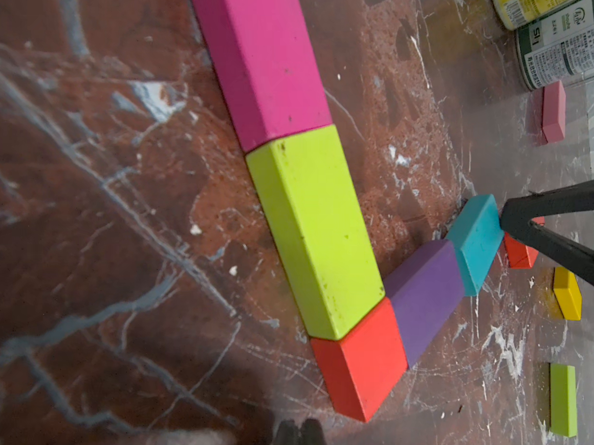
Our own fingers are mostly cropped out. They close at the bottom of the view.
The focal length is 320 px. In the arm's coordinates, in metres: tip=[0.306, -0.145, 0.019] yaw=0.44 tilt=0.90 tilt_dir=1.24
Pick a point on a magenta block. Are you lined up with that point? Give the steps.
Magenta block: pixel (247, 3)
Where the gripper would land if lowered vertically: (280, 427)
Offset right in the image ≈ -0.025 m
Offset up in the image ≈ 0.110 m
Image right, in the arm's axes = (cos(yaw), sin(yaw)) = (cos(0.44), sin(0.44)) = (0.905, 0.426)
Image up, in the arm's axes = (-sin(yaw), cos(yaw)) = (-0.426, 0.905)
Move = offset right · image right + offset up · image up = -0.025 · (0.905, 0.426) + 0.110 · (-0.426, 0.905) = (-0.069, 0.089) m
Target = tip + move = (0.306, -0.145) + (-0.069, 0.089) = (0.237, -0.056) m
Length of the move = √((-0.069)² + 0.089²) = 0.113 m
Lined up (within 0.02 m)? 0.113 ≥ 0.02, so no
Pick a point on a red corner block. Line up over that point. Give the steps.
Red corner block: pixel (361, 362)
Where the gripper would land if lowered vertically: (280, 427)
Offset right in the image ≈ 0.022 m
Offset up in the image ≈ 0.017 m
Image right, in the arm's axes = (cos(yaw), sin(yaw)) = (cos(0.44), sin(0.44)) = (0.905, 0.426)
Image up, in the arm's axes = (-sin(yaw), cos(yaw)) = (-0.426, 0.905)
Move = offset right · image right + offset up · image up = 0.022 · (0.905, 0.426) + 0.017 · (-0.426, 0.905) = (0.013, 0.025) m
Target = tip + move = (0.306, -0.145) + (0.013, 0.025) = (0.319, -0.120) m
Length of the move = √(0.013² + 0.025²) = 0.028 m
Lined up already (within 0.02 m)? 0.028 ≥ 0.02, so no
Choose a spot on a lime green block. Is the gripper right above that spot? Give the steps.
Lime green block: pixel (301, 177)
Where the gripper would land if lowered vertically: (280, 427)
Offset right in the image ≈ -0.006 m (measured in the arm's xy plane; from this camera angle, the point appears right of the landing spot)
Offset up in the image ≈ 0.070 m
Image right, in the arm's axes = (cos(yaw), sin(yaw)) = (cos(0.44), sin(0.44)) = (0.905, 0.426)
Image up, in the arm's axes = (-sin(yaw), cos(yaw)) = (-0.426, 0.905)
Move = offset right · image right + offset up · image up = -0.006 · (0.905, 0.426) + 0.070 · (-0.426, 0.905) = (-0.035, 0.061) m
Target = tip + move = (0.306, -0.145) + (-0.035, 0.061) = (0.271, -0.084) m
Length of the move = √((-0.035)² + 0.061²) = 0.070 m
Lined up (within 0.02 m)? 0.070 ≥ 0.02, so no
